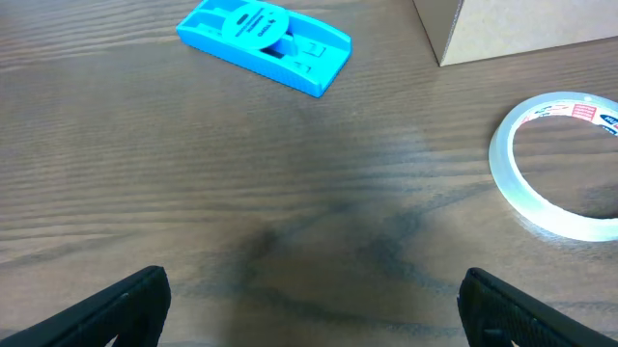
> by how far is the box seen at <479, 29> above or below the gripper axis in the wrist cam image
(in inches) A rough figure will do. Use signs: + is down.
-3
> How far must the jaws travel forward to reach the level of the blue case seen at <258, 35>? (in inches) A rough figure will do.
7
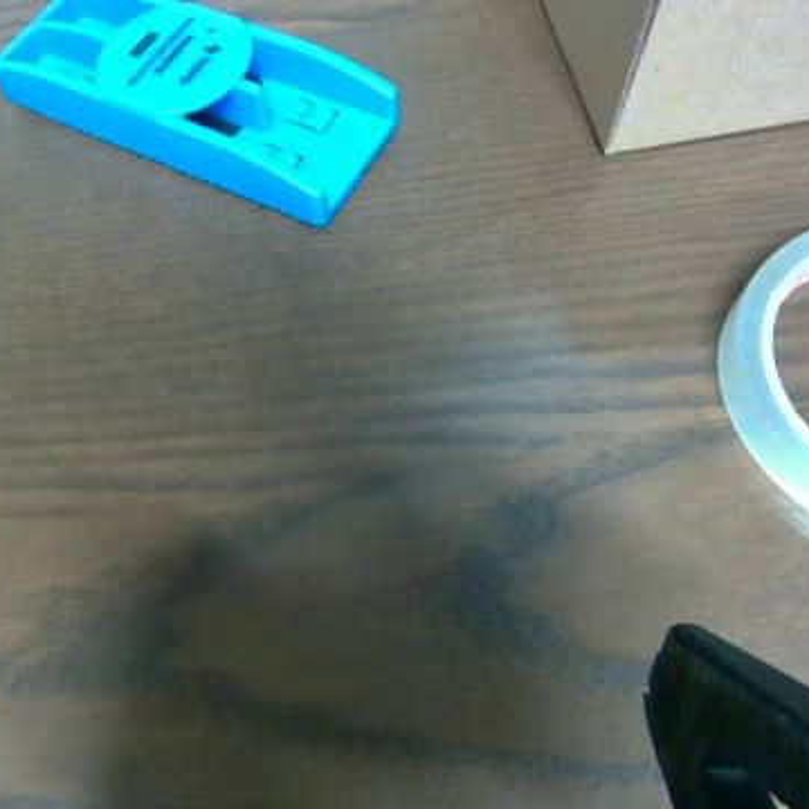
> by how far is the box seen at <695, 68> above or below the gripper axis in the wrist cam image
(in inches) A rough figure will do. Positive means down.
-3
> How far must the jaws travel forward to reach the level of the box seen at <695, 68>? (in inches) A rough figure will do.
6
